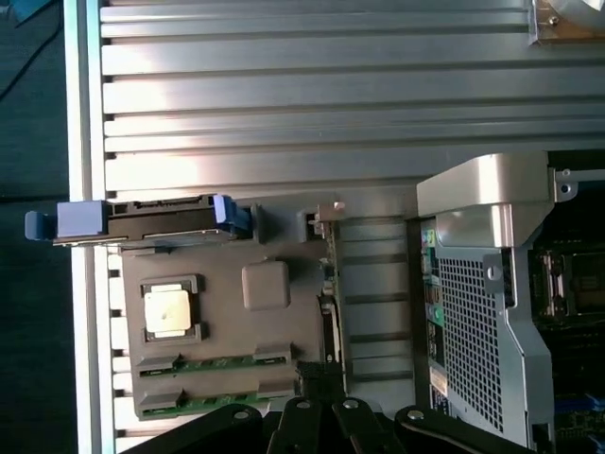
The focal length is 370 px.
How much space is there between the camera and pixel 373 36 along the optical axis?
0.40 metres

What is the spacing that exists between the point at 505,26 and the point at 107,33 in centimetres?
42.5

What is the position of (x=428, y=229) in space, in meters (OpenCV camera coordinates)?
(0.118, -0.002, 0.346)

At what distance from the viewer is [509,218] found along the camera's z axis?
0.22 meters

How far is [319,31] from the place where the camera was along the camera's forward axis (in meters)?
0.39

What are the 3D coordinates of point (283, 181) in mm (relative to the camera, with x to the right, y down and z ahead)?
(-19, -52, 384)

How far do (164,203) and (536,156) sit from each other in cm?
22.2

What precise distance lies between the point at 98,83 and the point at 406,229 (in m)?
0.35

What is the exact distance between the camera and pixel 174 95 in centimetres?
38.5

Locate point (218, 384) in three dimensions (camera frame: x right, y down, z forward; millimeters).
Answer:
(-81, 150, 364)

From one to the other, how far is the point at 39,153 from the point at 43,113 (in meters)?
0.14

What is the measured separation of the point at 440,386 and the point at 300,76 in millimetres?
334

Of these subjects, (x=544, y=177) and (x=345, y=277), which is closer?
(x=544, y=177)

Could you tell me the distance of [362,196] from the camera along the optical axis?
38.6 cm

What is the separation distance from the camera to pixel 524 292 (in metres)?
0.23

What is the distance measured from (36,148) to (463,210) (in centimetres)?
143.0

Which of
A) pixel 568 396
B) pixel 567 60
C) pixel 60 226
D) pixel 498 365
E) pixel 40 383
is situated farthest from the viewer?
pixel 40 383

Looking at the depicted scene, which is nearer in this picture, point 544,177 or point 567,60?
point 544,177

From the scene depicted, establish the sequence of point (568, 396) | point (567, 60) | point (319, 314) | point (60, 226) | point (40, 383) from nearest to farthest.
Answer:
1. point (60, 226)
2. point (319, 314)
3. point (568, 396)
4. point (567, 60)
5. point (40, 383)

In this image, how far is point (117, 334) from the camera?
372 mm

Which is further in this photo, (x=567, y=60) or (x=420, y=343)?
(x=567, y=60)

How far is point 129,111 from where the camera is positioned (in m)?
0.38

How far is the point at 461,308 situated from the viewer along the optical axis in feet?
0.96
